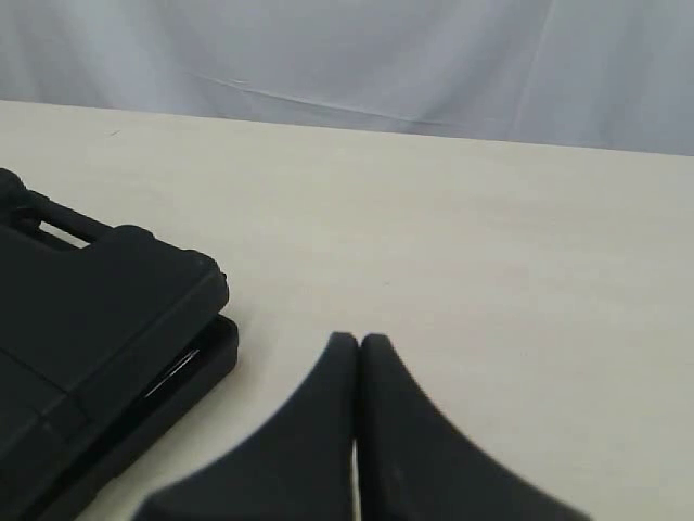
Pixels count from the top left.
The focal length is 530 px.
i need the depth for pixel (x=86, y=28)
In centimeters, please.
Around 104 cm

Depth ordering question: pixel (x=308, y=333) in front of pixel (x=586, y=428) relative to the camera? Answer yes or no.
No

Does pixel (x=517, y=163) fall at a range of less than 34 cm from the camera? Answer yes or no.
No

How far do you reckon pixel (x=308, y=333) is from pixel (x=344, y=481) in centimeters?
Around 31 cm

